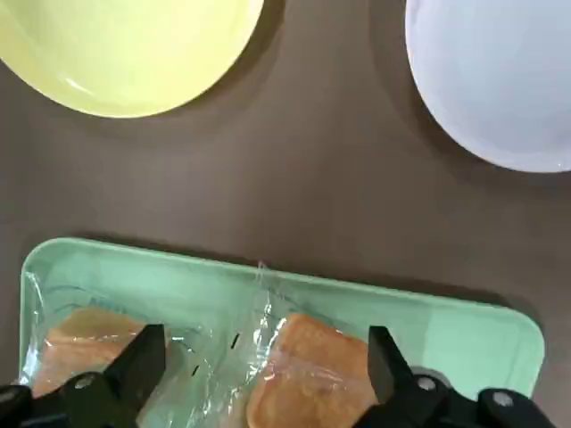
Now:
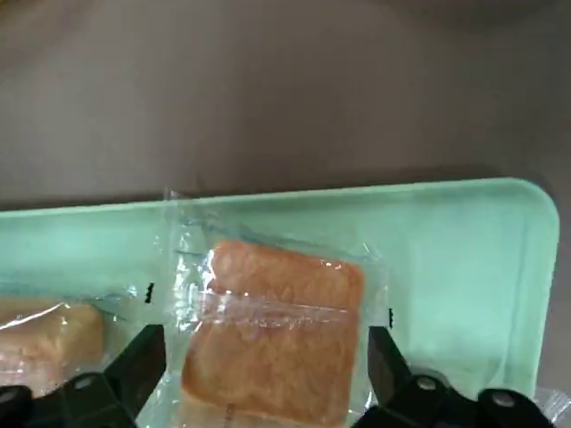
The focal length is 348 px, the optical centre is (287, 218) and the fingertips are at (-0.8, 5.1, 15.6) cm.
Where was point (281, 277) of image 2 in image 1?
[337, 353]
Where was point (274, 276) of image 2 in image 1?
[332, 351]
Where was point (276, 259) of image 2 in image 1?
[336, 338]
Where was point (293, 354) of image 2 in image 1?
[336, 415]
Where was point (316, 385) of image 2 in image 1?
out of view
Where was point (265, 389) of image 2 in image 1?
out of view
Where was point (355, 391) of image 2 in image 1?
out of view
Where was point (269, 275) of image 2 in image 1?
[329, 349]
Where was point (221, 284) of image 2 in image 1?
[293, 348]
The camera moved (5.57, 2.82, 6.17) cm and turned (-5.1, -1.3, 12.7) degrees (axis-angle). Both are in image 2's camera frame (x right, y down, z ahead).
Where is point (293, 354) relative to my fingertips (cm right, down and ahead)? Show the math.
Match in image 1: (336, 415)
Lens distortion: small
Without the rotation = (336, 415) rotated by (5.1, 1.3, -12.7) degrees = (379, 361)
Parallax in x = 379 - 293 = 86 px
Pixels from centre = 379 - 287 = 92 px
Depth = (focal length * move right - pixels from centre * move ahead) / parallax = (348 * 5.57 - 92 * 6.17) / 86 = (1938.36 - 567.64) / 86 = 1370.72 / 86 = 15.9 cm
Right of the camera = (x - centre x) * depth / focal length = (293 - 287) * 15.9 / 348 = 0.3 cm
Down from the camera = (y - centre y) * depth / focal length = (354 - 218) * 15.9 / 348 = 6.2 cm
From the fingertips = (right, down, depth) - fingertips = (0.3, 6.2, 15.9) - (-0.8, 5.1, 15.6) = (1.1, 1.1, 0.3) cm
Between the fingers? maybe
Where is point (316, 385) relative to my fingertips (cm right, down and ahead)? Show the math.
Match in image 1: out of view, so can't triangulate
Depth ≈ 15.0 cm
Right of the camera = (x - centre x) * depth / focal length = (316 - 287) * 15.0 / 348 = 1.2 cm
Down from the camera = (y - centre y) * depth / focal length = (385 - 218) * 15.0 / 348 = 7.2 cm
From the fingertips = (right, down, depth) - fingertips = (1.2, 7.2, 15.0) - (-0.8, 5.1, 15.6) = (2.0, 2.1, -0.6) cm
Between the fingers? no
